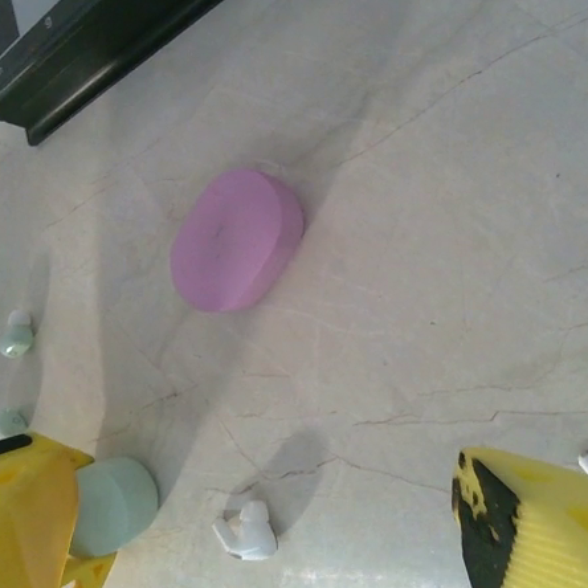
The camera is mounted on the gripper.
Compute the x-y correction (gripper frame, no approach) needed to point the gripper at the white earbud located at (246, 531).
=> 0.2 inches left, 4.4 inches down.
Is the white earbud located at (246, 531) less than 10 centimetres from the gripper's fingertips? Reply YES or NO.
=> NO.
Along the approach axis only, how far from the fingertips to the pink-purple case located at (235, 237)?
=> 4.4 inches.
